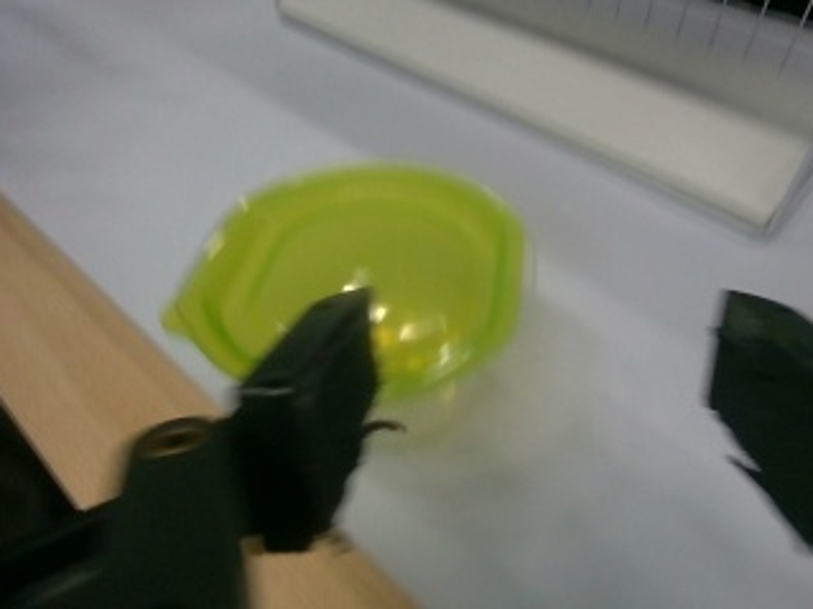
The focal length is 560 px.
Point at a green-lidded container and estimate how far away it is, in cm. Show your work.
Location: (370, 271)
Endpoints: (204, 251), (518, 305)
Apparent size = √((518 - 204)² + (305 - 251)²) = 319 px
Physical size ≈ 10.0 cm
Depth = focal length · physical size / apparent size = 560 · 10.0 / 319 = 17.6 cm
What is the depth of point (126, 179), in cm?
29.8
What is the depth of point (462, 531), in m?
0.183
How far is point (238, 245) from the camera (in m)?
0.179
